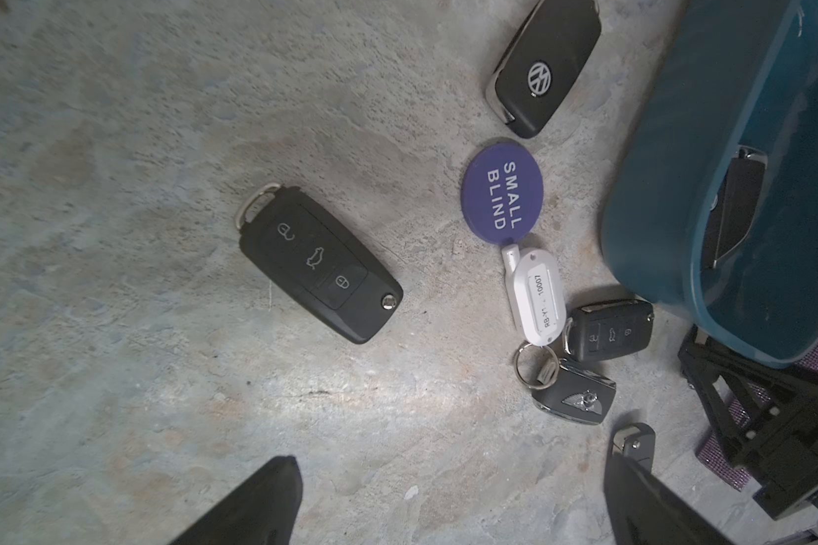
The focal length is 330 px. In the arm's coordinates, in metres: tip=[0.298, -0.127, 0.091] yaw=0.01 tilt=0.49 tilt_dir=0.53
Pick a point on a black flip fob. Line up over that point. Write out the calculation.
Black flip fob: at (296, 242)
Where the gripper would land: (387, 352)
Offset right in the picture: about -0.035 m
Offset up in the picture: about 0.054 m
Picture right, in the arm's axes = (cos(yaw), sin(yaw)) = (cos(0.01), sin(0.01)) = (1.000, 0.010)
Picture up, in the arm's axes = (-sin(yaw), cos(yaw)) = (-0.010, 1.000)
Move = offset right * picture right + offset up * picture up = -0.035 * (1.000, 0.010) + 0.054 * (-0.010, 1.000) = (-0.036, 0.054) m
Goal = tip + move = (0.298, -0.127) + (-0.036, 0.054) = (0.262, -0.073) m
Distance to move = sqrt((-0.036)^2 + 0.054^2) = 0.065 m
Lined up before moving (within 0.02 m)? 0.065 >= 0.02, so no
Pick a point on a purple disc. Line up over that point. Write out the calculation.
Purple disc: at (501, 190)
Where the gripper would land: (387, 352)
Offset right in the picture: about 0.060 m
Offset up in the picture: about 0.072 m
Picture right, in the arm's axes = (cos(yaw), sin(yaw)) = (cos(0.01), sin(0.01)) = (1.000, 0.010)
Picture up, in the arm's axes = (-sin(yaw), cos(yaw)) = (-0.010, 1.000)
Move = offset right * picture right + offset up * picture up = 0.060 * (1.000, 0.010) + 0.072 * (-0.010, 1.000) = (0.059, 0.073) m
Goal = tip + move = (0.298, -0.127) + (0.059, 0.073) = (0.357, -0.054) m
Distance to move = sqrt(0.059^2 + 0.073^2) = 0.094 m
Lined up before moving (within 0.02 m)? 0.094 >= 0.02, so no
